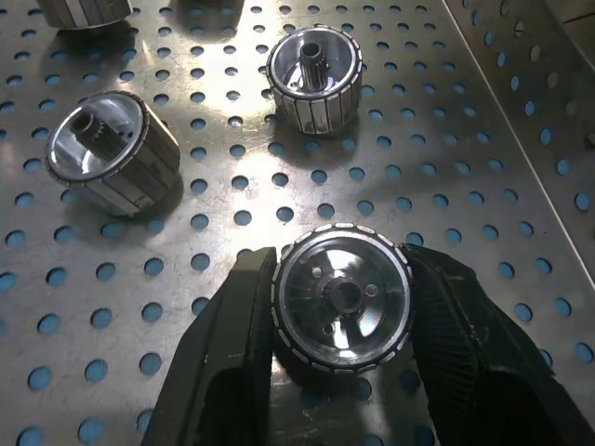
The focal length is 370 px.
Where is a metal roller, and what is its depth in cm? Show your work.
Position in the image: (112, 152)
Edges: (70, 111), (158, 200)
Size in the image = √((158 − 70)² + (200 − 111)²) = 125 px
Real size ≈ 4.1 cm
Depth = focal length × real size / size in the image = 370 × 4.1 / 125 = 12.1 cm
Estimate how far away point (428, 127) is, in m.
0.156
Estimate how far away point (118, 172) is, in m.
0.109
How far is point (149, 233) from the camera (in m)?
0.129
